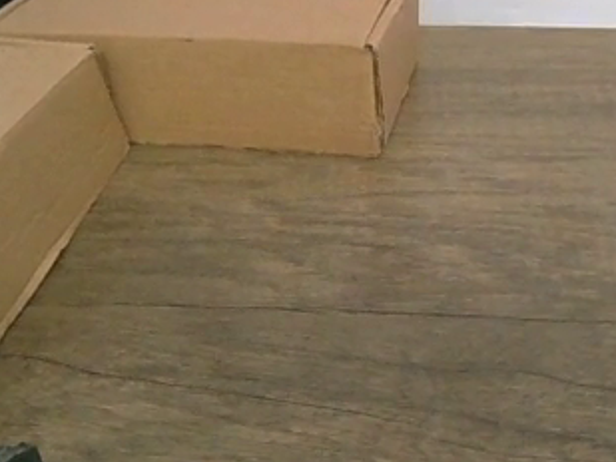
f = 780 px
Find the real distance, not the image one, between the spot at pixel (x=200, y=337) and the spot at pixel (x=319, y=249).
0.057 m
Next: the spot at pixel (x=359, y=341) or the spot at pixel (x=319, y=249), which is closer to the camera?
the spot at pixel (x=359, y=341)
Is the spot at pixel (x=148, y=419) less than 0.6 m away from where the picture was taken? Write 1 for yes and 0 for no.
1
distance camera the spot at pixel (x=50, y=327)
0.284 m
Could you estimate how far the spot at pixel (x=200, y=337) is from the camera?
0.271 m
